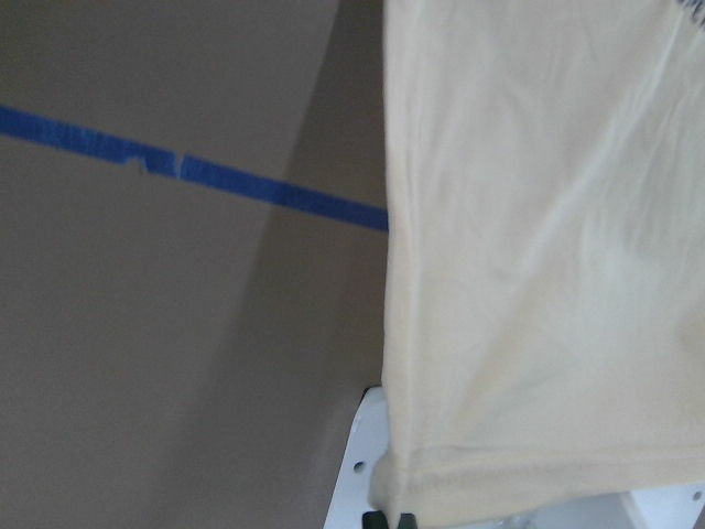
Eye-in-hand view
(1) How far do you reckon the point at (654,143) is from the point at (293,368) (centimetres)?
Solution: They're about 21.4 centimetres apart.
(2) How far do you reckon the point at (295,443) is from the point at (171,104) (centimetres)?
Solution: They're about 17.2 centimetres apart.
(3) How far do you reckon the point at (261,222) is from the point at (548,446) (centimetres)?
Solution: They're about 19.2 centimetres apart.
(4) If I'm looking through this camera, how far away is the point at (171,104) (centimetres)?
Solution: Around 20.9 centimetres.
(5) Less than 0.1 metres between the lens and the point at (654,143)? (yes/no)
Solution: No
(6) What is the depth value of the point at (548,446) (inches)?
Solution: 10.8 inches, roughly.
